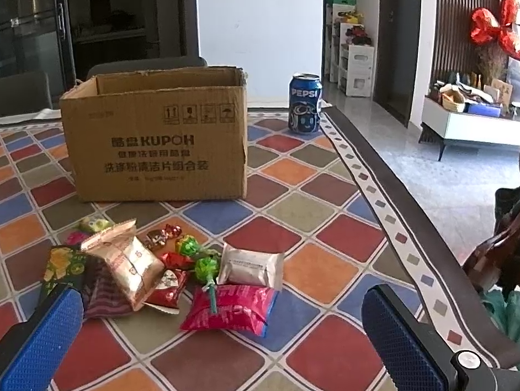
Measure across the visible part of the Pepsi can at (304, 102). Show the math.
Actual size: about 11.4 cm
Opposite edges: (303, 133), (305, 73)
Size in pixels = sqrt((305 - 303)^2 + (133 - 73)^2) = 60 px
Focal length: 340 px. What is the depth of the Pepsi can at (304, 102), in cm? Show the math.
Depth = focal length * actual size / size in pixels = 340 * 11.4 / 60 = 64.6 cm
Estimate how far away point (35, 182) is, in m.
0.51
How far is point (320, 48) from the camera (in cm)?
150.5
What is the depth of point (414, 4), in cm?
238.9
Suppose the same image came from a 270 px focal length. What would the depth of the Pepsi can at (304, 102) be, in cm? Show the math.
Depth = focal length * actual size / size in pixels = 270 * 11.4 / 60 = 51.3 cm
